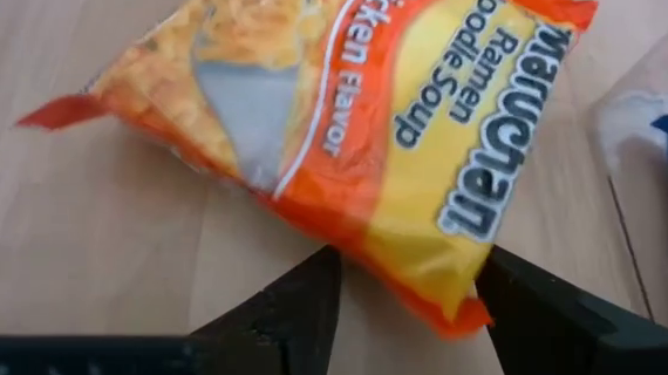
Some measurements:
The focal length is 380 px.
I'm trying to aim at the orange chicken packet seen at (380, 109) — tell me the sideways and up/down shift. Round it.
Along its own axes, the gripper should go toward the orange chicken packet seen at (380, 109) by 0.01 m left and 0.04 m up.
